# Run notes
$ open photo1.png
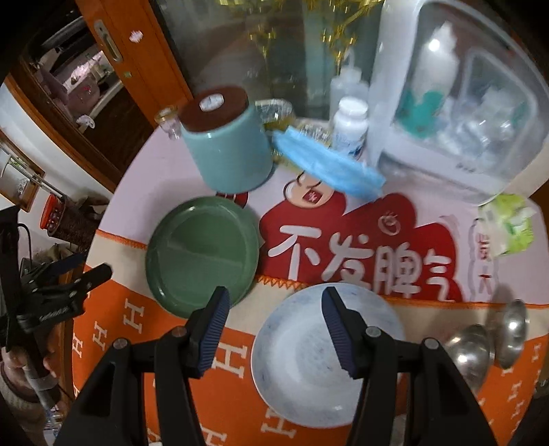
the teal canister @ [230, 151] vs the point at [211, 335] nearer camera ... the point at [211, 335]
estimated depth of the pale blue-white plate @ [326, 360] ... 21.3 centimeters
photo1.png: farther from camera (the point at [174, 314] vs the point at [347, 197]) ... the point at [347, 197]
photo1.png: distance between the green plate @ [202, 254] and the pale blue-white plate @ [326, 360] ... 21.5 centimeters
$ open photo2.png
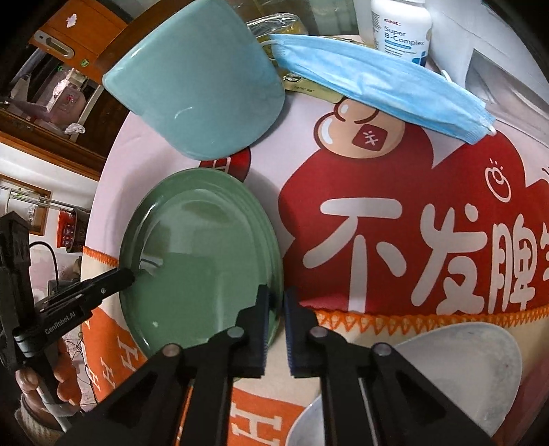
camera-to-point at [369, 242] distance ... 12.3 centimeters
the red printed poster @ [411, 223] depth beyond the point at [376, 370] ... 5.9 centimeters
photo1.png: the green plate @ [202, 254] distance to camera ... 28.2 centimeters
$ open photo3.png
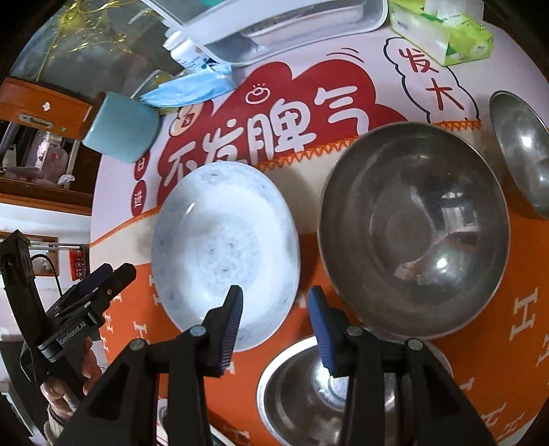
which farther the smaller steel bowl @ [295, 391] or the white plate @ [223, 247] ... the white plate
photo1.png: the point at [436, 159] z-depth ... 18.7 centimeters
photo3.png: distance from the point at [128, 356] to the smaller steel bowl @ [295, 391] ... 14.8 centimeters
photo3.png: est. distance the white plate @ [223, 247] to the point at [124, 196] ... 28.1 centimeters
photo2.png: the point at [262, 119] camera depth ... 14.5 centimeters
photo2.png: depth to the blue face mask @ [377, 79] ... 10.3 centimeters
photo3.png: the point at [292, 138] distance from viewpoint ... 19.1 centimeters
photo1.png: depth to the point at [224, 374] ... 22.4 centimeters
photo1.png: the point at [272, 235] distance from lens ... 28.6 centimeters
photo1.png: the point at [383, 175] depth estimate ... 28.4 centimeters
